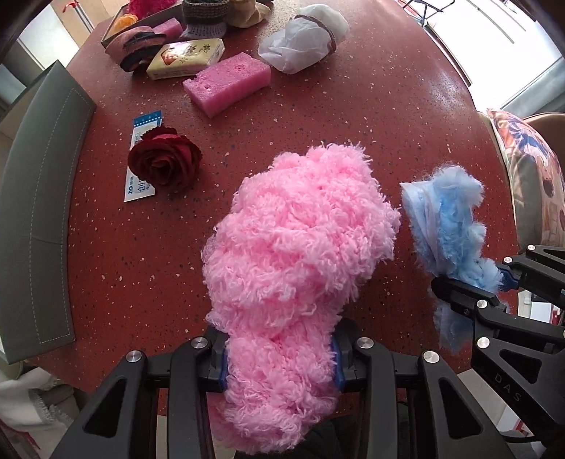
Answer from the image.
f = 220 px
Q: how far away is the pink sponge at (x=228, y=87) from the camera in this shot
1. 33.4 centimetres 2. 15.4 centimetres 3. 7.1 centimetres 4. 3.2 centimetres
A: 2
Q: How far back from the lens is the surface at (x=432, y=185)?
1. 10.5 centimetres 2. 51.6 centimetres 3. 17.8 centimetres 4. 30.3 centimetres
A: 1
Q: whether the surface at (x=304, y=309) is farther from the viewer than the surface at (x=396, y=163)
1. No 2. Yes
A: 1
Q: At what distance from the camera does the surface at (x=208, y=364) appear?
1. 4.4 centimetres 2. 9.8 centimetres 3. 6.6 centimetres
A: 3
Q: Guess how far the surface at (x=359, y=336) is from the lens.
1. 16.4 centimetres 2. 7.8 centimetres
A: 2
